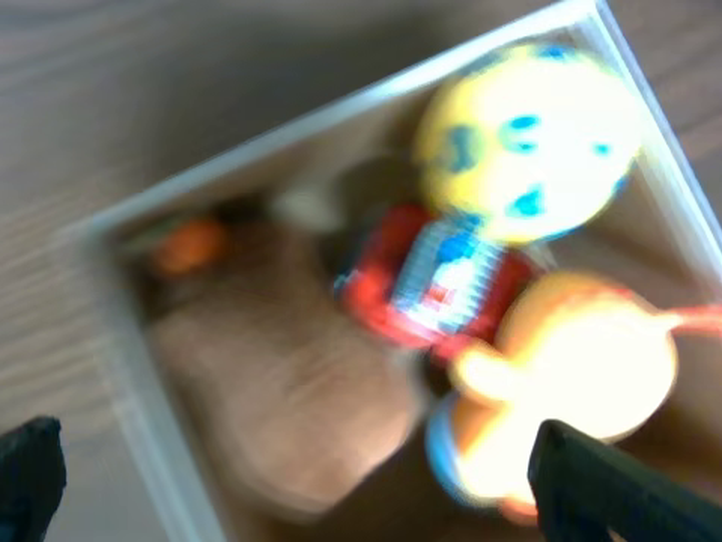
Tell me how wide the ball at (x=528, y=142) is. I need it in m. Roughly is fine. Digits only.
0.07
